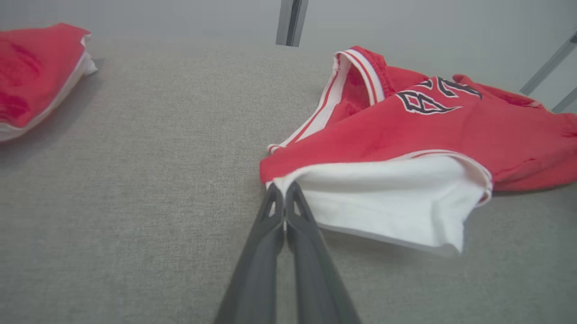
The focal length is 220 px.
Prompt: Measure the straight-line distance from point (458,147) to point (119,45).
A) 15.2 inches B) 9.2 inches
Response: A)

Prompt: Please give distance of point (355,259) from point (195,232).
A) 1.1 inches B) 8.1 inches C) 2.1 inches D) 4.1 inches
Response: D)

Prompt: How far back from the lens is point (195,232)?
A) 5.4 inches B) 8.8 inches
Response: A)

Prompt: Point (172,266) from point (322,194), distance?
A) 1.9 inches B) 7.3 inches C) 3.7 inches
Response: C)

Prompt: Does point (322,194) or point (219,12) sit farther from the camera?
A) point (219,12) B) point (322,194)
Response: A)

